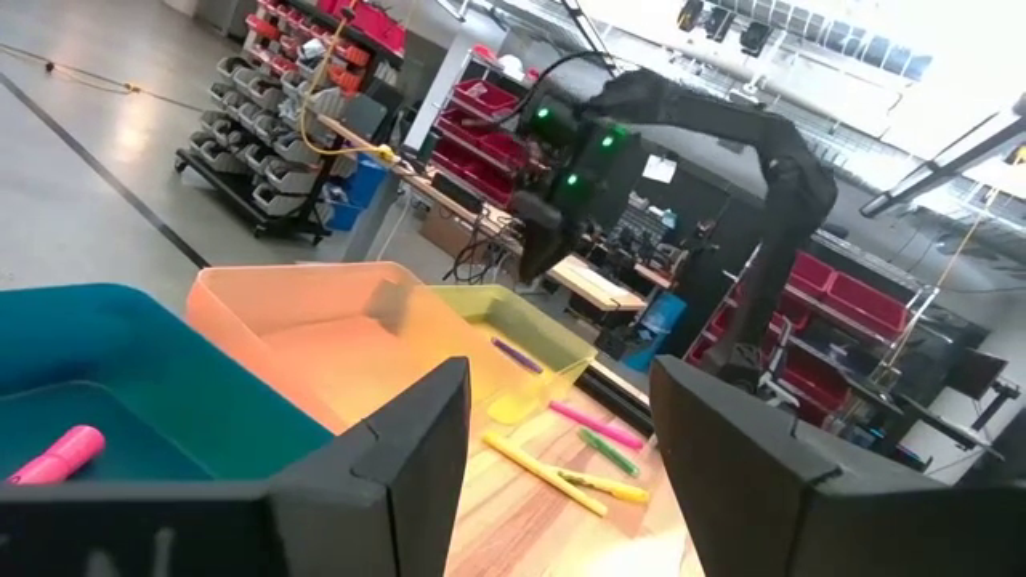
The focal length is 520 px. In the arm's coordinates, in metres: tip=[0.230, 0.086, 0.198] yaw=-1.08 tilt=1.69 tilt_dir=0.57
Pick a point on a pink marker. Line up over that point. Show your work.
Pink marker: at (80, 446)
Where the gripper would land: below the image
Offset right in the image ~ -0.153 m
Offset up in the image ~ 0.133 m
Image right, in the arm's axes = (cos(yaw), sin(yaw)) = (cos(-1.08), sin(-1.08)) = (0.471, -0.882)
Image up, in the arm's axes = (-sin(yaw), cos(yaw)) = (0.882, 0.471)
Move = offset right * image right + offset up * image up = -0.153 * (0.471, -0.882) + 0.133 * (0.882, 0.471) = (0.045, 0.198) m
Target = tip + move = (0.230, 0.086) + (0.045, 0.198) = (0.275, 0.284) m
Distance to move = sqrt(0.045**2 + 0.198**2) = 0.203 m
Lined up already (within 0.02 m)? 0.203 >= 0.02, so no
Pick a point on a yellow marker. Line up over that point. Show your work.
Yellow marker: at (542, 472)
Where the gripper would land: below the image
Offset right in the image ~ 0.127 m
Offset up in the image ~ 0.346 m
Image right, in the arm's axes = (cos(yaw), sin(yaw)) = (cos(-1.08), sin(-1.08)) = (0.471, -0.882)
Image up, in the arm's axes = (-sin(yaw), cos(yaw)) = (0.882, 0.471)
Move = offset right * image right + offset up * image up = 0.127 * (0.471, -0.882) + 0.346 * (0.882, 0.471) = (0.365, 0.051) m
Target = tip + move = (0.230, 0.086) + (0.365, 0.051) = (0.595, 0.137) m
Distance to move = sqrt(0.365**2 + 0.051**2) = 0.369 m
Lined up already (within 0.02 m)? 0.369 >= 0.02, so no
